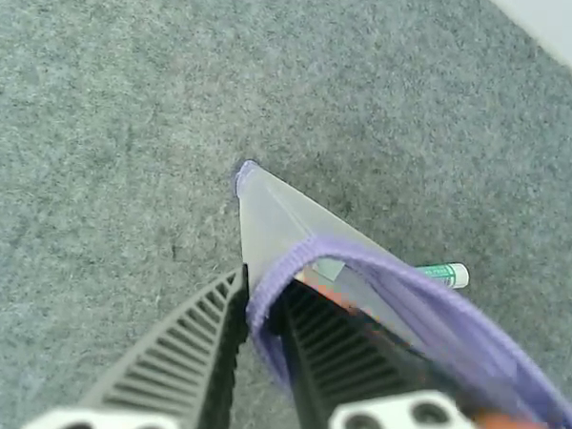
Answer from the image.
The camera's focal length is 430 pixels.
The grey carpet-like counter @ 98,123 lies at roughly 0.24 m from the camera.
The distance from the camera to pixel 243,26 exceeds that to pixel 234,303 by 0.13 m.
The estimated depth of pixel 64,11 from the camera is 0.23 m.
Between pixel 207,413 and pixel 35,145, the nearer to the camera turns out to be pixel 207,413.
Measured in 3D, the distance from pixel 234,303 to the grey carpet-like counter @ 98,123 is 0.17 m.
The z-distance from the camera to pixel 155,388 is 0.09 m.
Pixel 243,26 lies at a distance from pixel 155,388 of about 0.22 m.
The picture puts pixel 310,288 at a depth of 0.12 m.
